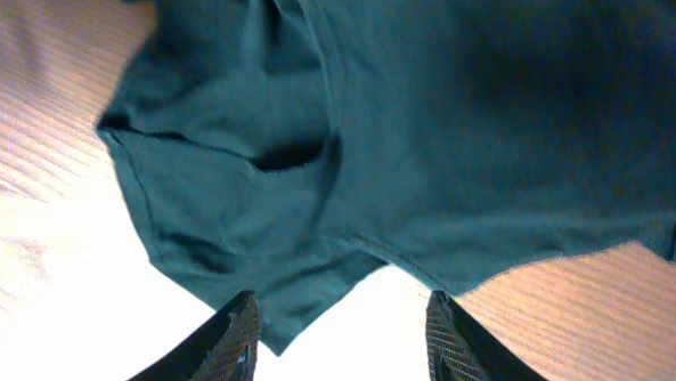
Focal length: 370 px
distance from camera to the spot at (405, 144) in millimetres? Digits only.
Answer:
192
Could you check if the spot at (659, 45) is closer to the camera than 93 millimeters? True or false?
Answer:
False
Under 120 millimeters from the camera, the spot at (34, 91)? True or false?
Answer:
False
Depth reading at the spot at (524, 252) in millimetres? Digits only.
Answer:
196
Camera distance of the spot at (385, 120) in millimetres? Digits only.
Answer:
190
